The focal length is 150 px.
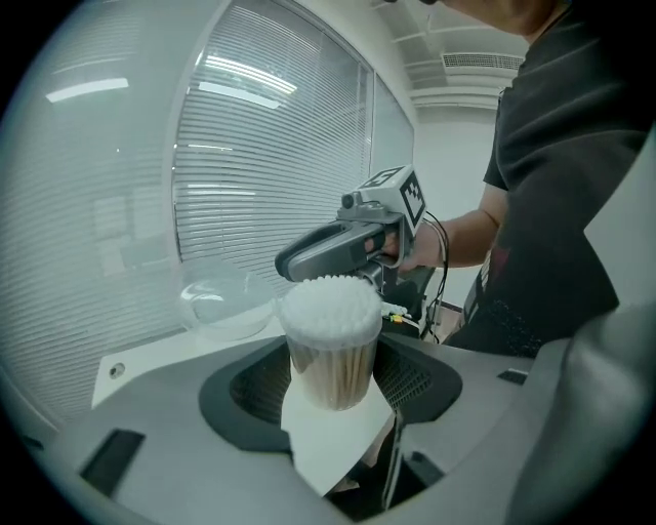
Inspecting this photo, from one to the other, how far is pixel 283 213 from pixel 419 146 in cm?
206.2

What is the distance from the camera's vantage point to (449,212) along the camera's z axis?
1.553m

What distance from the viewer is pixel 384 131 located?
101.0 centimetres

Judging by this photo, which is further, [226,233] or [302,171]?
[302,171]

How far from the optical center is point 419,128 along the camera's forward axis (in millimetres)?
1488

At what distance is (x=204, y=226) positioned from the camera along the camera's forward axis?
412mm

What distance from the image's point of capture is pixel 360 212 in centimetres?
18.0

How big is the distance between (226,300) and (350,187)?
0.875 m

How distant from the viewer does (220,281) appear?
19.42 inches

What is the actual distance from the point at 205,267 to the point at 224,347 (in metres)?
0.272

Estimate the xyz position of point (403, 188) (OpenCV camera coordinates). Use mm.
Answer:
(79, -78, 146)

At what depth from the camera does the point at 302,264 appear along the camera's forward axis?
13.1 cm

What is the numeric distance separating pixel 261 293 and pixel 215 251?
0.868 ft

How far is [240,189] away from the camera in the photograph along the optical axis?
0.465 meters

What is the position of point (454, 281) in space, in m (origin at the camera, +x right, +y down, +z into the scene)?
(1.642, 0.265, 1.697)

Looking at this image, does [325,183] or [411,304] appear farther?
[411,304]

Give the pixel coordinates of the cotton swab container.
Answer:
(330, 353)

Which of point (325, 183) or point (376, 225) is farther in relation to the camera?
point (325, 183)
